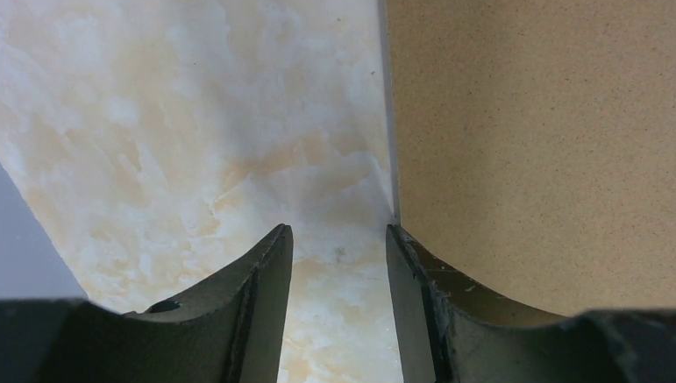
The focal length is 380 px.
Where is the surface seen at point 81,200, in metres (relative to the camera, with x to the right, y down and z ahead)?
(-0.129, 0.004, 0.189)

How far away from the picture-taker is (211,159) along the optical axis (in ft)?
0.52

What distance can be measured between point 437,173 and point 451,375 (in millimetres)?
83

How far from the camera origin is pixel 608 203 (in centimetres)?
12.5

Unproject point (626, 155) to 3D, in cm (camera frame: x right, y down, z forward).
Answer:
(9.2, -1.1, 11.8)

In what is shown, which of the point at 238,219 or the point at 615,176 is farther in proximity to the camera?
the point at 238,219

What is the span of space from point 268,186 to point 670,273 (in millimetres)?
149

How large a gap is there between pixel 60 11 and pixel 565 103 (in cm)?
19.1

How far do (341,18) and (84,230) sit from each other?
0.17m

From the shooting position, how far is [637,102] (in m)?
0.11

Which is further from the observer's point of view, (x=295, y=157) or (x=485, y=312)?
(x=295, y=157)

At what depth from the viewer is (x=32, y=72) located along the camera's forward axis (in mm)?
165

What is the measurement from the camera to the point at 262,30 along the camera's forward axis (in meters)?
0.13

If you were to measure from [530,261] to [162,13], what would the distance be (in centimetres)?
16.5

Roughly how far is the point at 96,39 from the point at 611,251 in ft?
0.69

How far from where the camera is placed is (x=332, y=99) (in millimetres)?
136

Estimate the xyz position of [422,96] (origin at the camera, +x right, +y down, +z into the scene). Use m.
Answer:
(0.028, -0.032, 0.127)

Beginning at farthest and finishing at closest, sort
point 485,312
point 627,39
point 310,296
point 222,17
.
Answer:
point 310,296, point 222,17, point 627,39, point 485,312

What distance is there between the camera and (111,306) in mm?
217

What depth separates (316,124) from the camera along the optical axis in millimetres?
141

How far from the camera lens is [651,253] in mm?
128

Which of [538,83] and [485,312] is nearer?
[485,312]

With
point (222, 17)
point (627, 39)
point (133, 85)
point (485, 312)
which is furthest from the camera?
point (133, 85)
